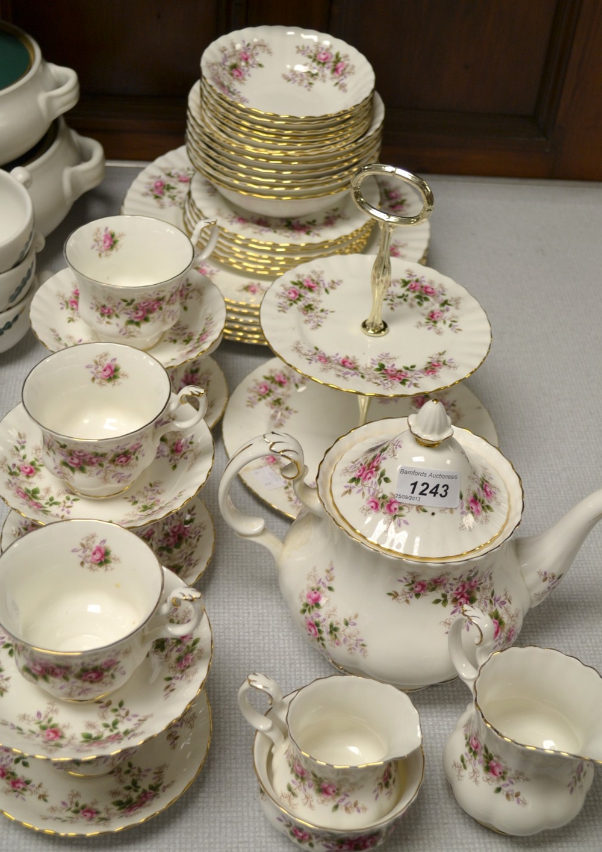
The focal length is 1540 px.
<question>How far away from the viewer does the chrome cake stand handle near [386, 231] sit in meters? Answer in a sentence.</question>
<answer>The z-distance from the camera to the chrome cake stand handle near [386, 231] is 1.040 m.</answer>
<question>Which is nearer to us in this shot, the scalloped bowl near [288, 72] or the teacup near [105, 413]? Answer in a sentence.</question>
<answer>Checking the scalloped bowl near [288, 72] against the teacup near [105, 413], the one with less depth is the teacup.</answer>
<question>Let me know the depth of the teapot lid. Give it in meters. Answer in a sentence.</question>
<answer>The camera is separated from the teapot lid by 0.913 m.</answer>
<question>For this image, is the camera closer to point [565, 153] or not, when compared with point [39, 498]? Return a boolean.</question>
<answer>False</answer>
<question>Say the depth of point [359, 332]. Give it in meters. Tell me briefly.</question>
<answer>Point [359, 332] sits 1.070 m from the camera.</answer>
<question>If you measured straight from the teacup near [105, 413] to the scalloped bowl near [288, 72] with a ruler, what would you get in meters? Answer in a sentence.</question>
<answer>The scalloped bowl near [288, 72] lies at a distance from the teacup near [105, 413] of about 0.362 m.</answer>
<question>Looking at this photo, what's the depth of point [427, 463] in meters? Tell me briefly.</question>
<answer>Point [427, 463] appears at a camera distance of 0.912 m.</answer>
